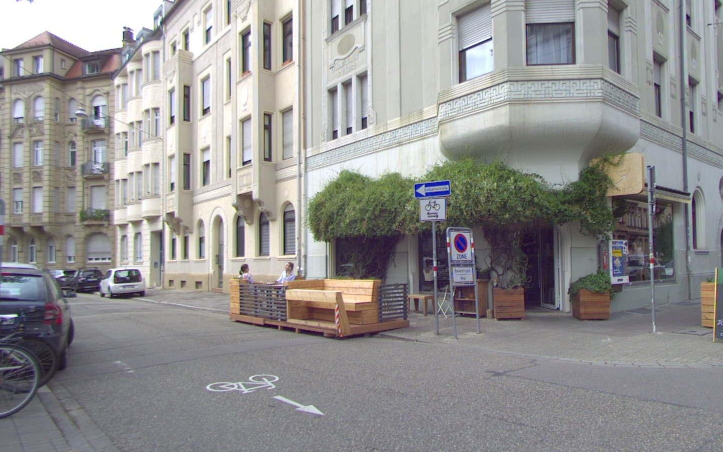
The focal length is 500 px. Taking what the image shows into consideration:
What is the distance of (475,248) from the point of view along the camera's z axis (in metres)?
10.1

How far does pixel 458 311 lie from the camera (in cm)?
1227

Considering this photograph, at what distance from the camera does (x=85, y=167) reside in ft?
137

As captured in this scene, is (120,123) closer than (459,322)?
No

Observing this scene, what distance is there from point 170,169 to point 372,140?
57.2ft

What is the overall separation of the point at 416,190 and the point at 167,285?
24.7 m

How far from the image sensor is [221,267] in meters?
25.4

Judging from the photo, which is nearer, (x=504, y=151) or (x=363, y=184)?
(x=504, y=151)

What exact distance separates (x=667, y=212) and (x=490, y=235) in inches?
294

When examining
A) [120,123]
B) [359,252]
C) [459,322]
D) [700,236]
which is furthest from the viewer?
[120,123]

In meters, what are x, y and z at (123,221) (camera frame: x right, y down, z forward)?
(-17.75, -0.31, 38.12)

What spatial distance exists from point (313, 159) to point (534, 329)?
10910mm

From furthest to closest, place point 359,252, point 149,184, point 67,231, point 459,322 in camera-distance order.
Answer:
point 67,231
point 149,184
point 359,252
point 459,322

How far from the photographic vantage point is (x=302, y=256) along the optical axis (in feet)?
61.3

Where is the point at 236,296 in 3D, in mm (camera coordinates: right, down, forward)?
(-3368, 1844, 13536)

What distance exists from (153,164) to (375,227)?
79.1 feet

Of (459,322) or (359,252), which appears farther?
(359,252)

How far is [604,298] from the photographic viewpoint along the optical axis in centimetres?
1081

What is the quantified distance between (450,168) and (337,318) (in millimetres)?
4416

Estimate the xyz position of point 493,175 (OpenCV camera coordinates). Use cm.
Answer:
(295, -108, 1096)

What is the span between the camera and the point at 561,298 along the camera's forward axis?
12.1m

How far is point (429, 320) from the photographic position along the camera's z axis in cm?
1149

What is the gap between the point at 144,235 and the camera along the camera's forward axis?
114 feet
